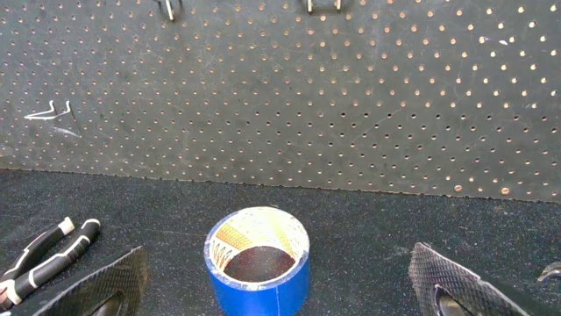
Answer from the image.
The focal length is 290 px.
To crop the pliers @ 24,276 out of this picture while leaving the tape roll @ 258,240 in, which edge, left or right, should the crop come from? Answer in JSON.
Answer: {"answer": "left"}
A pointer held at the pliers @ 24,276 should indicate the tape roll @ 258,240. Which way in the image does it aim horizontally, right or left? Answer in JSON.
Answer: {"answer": "right"}
